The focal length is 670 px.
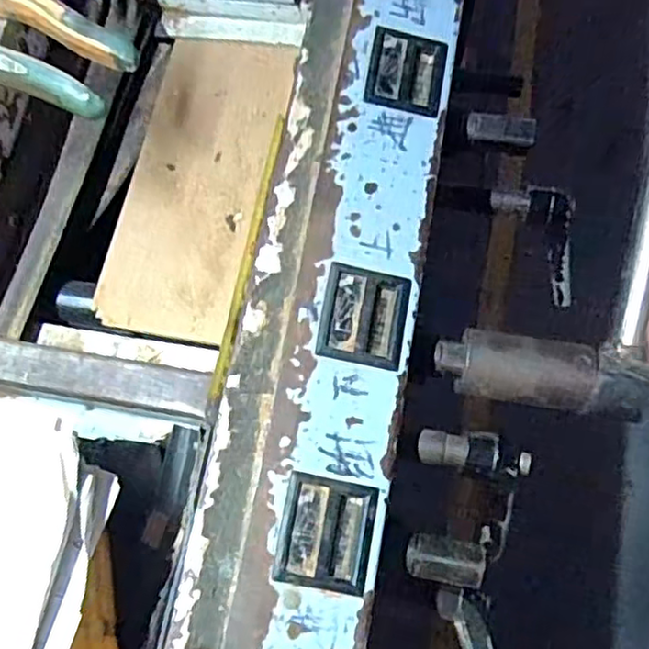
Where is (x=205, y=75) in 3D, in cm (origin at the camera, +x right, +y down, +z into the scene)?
(-8.6, -17.7, 49.1)

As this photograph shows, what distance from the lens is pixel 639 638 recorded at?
1123mm

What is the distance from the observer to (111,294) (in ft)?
1.395

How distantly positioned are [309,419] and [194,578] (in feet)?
0.341

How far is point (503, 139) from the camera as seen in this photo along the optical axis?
47.6 cm

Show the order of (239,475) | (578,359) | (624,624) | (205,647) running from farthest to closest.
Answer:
(624,624) > (578,359) > (239,475) > (205,647)

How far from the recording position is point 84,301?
441mm

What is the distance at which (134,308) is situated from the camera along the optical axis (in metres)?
0.421

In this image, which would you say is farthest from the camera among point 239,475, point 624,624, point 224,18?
point 624,624

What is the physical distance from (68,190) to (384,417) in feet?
0.877

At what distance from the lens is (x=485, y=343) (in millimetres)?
415

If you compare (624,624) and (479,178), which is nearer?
(479,178)

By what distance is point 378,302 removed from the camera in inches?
15.48

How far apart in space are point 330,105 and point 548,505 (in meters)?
1.009

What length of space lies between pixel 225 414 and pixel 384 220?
0.149 m

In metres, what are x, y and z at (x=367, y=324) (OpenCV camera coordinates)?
(0.024, 0.001, 0.382)

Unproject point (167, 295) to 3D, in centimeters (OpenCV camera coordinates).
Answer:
(-10.1, -1.8, 42.4)

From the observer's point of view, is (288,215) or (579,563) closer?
(288,215)

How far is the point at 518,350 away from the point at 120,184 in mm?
294

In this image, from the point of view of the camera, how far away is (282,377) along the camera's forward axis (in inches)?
14.53

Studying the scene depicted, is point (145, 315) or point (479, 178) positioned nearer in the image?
point (145, 315)

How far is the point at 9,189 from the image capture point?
1.395ft

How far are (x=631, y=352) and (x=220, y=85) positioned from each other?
12.88 inches
